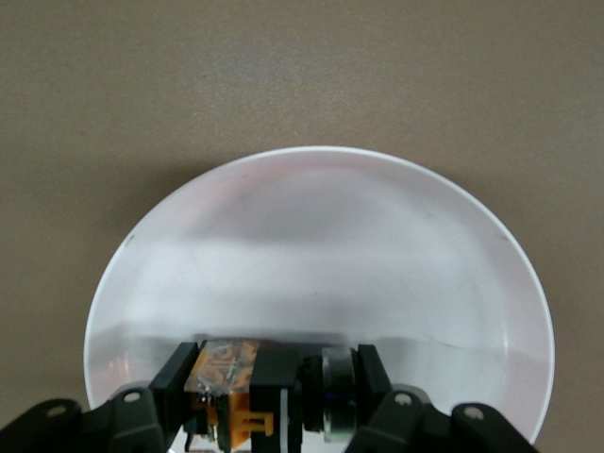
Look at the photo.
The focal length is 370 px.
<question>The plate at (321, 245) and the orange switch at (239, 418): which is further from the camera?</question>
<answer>That would be the plate.</answer>
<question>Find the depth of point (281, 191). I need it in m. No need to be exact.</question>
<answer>Roughly 0.15 metres from the viewpoint.</answer>
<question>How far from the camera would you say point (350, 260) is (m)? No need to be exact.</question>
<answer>The camera is 0.15 metres from point (350, 260).</answer>
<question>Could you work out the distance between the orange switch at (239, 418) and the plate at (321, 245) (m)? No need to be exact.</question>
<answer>That's roughly 0.07 metres.</answer>
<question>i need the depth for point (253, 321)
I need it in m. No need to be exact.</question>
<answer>It's 0.16 metres away.</answer>
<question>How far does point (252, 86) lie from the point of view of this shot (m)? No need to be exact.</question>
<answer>I'd estimate 0.14 metres.</answer>
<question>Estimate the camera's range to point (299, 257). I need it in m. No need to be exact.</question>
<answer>Estimated at 0.15 metres.</answer>
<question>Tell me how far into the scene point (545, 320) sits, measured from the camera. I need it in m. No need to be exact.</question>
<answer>0.14 metres or so.</answer>
